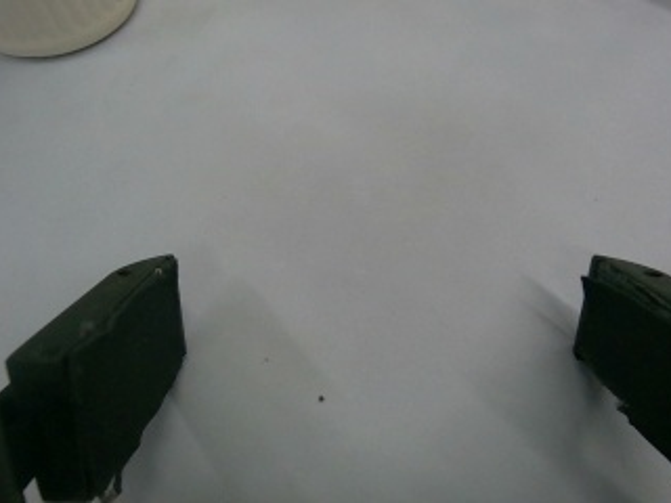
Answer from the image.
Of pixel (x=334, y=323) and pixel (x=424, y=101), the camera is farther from pixel (x=424, y=101).
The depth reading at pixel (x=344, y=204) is 117 millimetres.
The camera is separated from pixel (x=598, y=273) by 79 millimetres.
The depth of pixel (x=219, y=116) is 131 millimetres.
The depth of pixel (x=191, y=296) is 106 millimetres.
